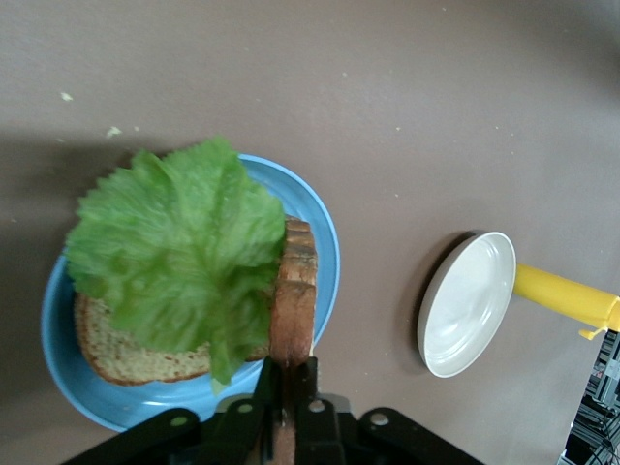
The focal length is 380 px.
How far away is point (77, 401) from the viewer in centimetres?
21.5

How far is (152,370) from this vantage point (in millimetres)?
241

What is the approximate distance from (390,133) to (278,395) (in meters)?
0.26

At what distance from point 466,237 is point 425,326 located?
0.12 meters

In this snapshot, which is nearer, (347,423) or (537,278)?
(347,423)

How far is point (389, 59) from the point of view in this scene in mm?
316

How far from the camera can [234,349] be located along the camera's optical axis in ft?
0.83

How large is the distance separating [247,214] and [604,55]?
2.105 ft

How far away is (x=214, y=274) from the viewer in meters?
0.23

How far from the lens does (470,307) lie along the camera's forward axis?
1.668 feet

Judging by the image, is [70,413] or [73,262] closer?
[73,262]

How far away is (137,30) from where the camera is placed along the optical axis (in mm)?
203

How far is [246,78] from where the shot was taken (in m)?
0.25

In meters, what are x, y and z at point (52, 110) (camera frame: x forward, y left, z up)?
(0.190, 0.133, 0.064)

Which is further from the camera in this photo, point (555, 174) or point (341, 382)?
point (555, 174)

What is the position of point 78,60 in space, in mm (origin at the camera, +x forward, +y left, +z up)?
(191, 121, 91)

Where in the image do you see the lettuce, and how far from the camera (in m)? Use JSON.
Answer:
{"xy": [231, 329], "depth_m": 0.246}

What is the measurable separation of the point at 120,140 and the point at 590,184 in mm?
784
